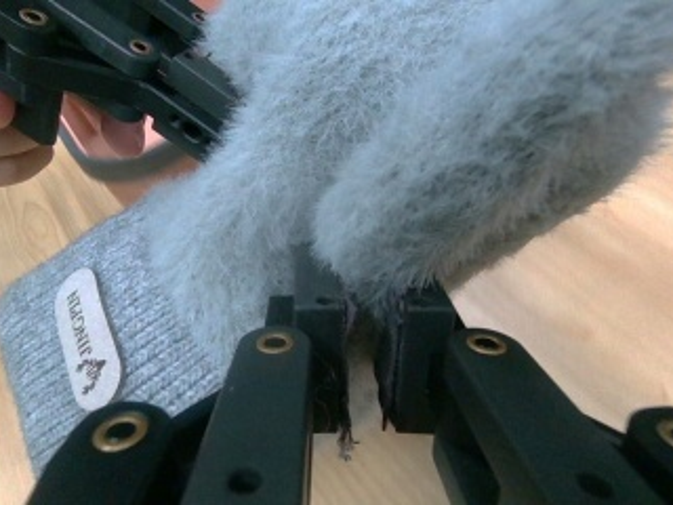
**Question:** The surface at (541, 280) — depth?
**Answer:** approx. 27.2 cm

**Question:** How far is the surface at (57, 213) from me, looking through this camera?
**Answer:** approx. 33.6 cm

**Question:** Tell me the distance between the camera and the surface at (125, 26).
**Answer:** approx. 12.1 cm

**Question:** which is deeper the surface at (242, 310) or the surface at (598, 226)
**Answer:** the surface at (598, 226)

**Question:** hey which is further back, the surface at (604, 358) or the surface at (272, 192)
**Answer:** the surface at (604, 358)

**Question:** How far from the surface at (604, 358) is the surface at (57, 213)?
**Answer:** approx. 37.4 cm

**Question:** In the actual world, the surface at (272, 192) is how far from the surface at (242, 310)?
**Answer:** approx. 2.5 cm

